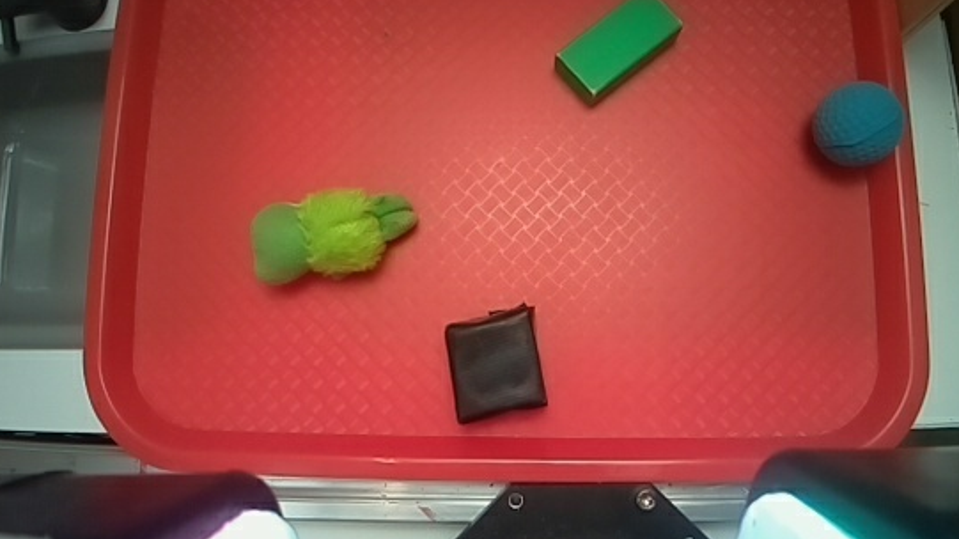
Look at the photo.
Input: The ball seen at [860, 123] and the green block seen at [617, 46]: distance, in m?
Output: 0.124m.
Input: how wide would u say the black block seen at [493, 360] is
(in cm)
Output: 4.2cm.
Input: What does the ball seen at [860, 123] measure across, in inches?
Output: 1.7in.
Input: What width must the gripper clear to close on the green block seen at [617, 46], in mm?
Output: 33mm.
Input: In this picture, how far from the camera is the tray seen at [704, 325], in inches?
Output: 11.6in.
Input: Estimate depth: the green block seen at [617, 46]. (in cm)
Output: 30.0cm.
